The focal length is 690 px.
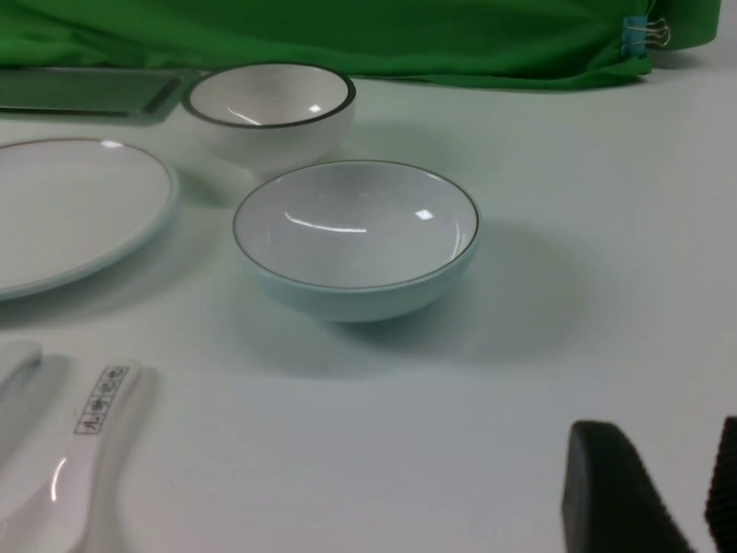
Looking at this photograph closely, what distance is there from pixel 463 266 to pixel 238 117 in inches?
9.38

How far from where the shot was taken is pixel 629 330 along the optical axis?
347 millimetres

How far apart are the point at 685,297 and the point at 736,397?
0.075 metres

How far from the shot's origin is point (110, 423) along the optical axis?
0.306 meters

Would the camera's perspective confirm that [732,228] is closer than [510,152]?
Yes

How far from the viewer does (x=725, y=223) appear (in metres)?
0.428

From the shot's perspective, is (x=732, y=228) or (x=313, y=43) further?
(x=313, y=43)

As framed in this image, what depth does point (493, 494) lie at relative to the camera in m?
0.271

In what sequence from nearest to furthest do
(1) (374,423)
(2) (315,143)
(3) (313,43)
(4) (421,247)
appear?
(1) (374,423) → (4) (421,247) → (2) (315,143) → (3) (313,43)

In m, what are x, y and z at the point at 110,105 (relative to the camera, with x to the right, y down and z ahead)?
(-0.210, -0.139, 0.590)

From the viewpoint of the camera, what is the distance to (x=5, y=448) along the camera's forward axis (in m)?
0.301

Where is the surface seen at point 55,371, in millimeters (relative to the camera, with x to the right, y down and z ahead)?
(-146, 45, 339)

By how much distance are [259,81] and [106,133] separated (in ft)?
0.446

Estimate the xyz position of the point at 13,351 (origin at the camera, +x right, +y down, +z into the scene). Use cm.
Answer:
(-16.9, 3.6, 34.6)

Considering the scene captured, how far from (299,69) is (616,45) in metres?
0.288

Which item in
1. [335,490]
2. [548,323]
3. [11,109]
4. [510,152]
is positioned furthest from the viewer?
[11,109]

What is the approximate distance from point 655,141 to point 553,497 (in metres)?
0.352

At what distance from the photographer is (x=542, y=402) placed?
0.310 metres

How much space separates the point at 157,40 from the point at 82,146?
201 mm

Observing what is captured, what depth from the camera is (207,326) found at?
363 mm

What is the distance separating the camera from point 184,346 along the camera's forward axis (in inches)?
13.80

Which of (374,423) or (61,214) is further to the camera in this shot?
(61,214)

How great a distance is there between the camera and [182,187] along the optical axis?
0.485 metres
